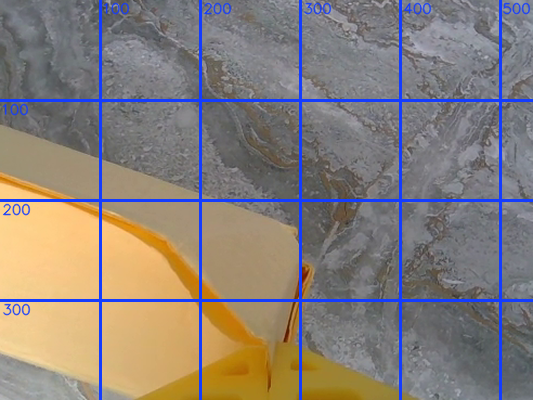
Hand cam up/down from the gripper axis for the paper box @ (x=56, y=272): up
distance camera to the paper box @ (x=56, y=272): 9.4 cm
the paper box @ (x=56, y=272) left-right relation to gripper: left
